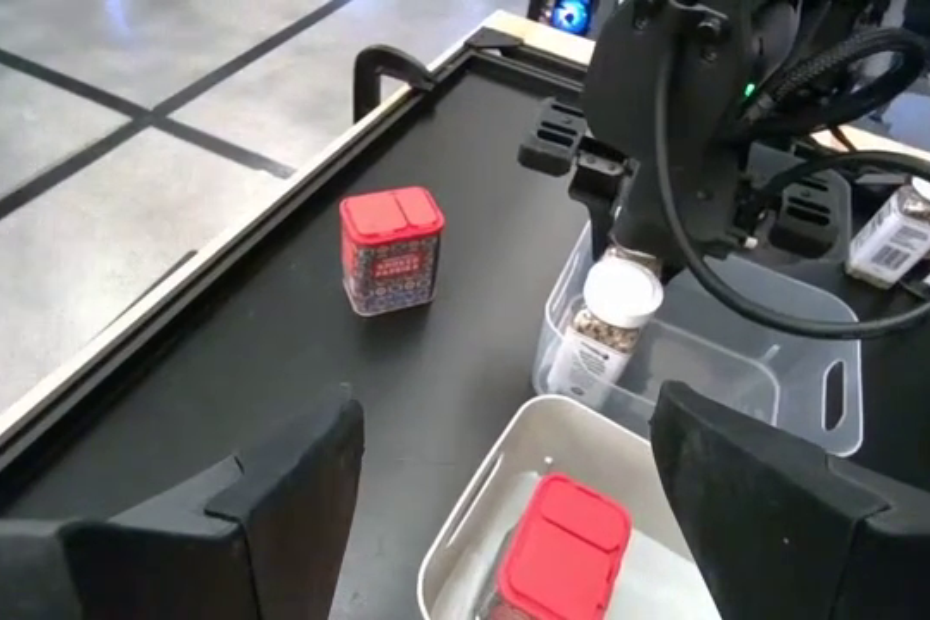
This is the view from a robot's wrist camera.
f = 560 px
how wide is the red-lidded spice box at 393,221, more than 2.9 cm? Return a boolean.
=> true
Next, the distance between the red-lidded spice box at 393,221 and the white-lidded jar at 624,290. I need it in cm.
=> 16.0
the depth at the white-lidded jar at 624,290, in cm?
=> 32.5
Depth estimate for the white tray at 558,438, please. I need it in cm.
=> 32.7
